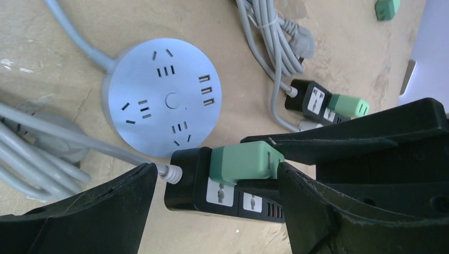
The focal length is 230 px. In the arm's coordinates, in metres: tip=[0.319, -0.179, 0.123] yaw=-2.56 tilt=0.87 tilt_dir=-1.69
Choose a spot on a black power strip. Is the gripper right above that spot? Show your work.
Black power strip: at (198, 195)
Where the gripper would land: (194, 156)
Gap right in the picture ≈ -0.004 m
Gap up in the picture ≈ -0.025 m
Picture right, in the arm's axes = (cos(yaw), sin(yaw)) = (cos(-2.56), sin(-2.56)) = (-0.836, -0.549)
Picture up, in the arm's axes = (-sin(yaw), cos(yaw)) = (0.549, -0.836)
Move = gap right · picture right + gap up · picture up = -0.004 · (-0.836, -0.549) + (-0.025) · (0.549, -0.836) = (-0.010, 0.023) m
Goal = tip + move = (0.319, -0.179) + (-0.010, 0.023) = (0.309, -0.156) m
Length of the move = √((-0.010)² + 0.023²) = 0.025 m
Lined up (within 0.02 m)? 0.025 ≥ 0.02, so no
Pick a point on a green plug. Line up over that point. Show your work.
Green plug: at (247, 161)
Where the gripper would land: (194, 156)
Gap right in the picture ≈ 0.022 m
Gap up in the picture ≈ 0.002 m
Picture right, in the arm's axes = (cos(yaw), sin(yaw)) = (cos(-2.56), sin(-2.56)) = (-0.836, -0.549)
Picture up, in the arm's axes = (-sin(yaw), cos(yaw)) = (0.549, -0.836)
Move = gap right · picture right + gap up · picture up = 0.022 · (-0.836, -0.549) + 0.002 · (0.549, -0.836) = (-0.017, -0.014) m
Goal = tip + move = (0.319, -0.179) + (-0.017, -0.014) = (0.302, -0.193) m
Length of the move = √((-0.017)² + (-0.014)²) = 0.022 m
Lined up before the move (within 0.02 m)? 0.022 ≥ 0.02, so no
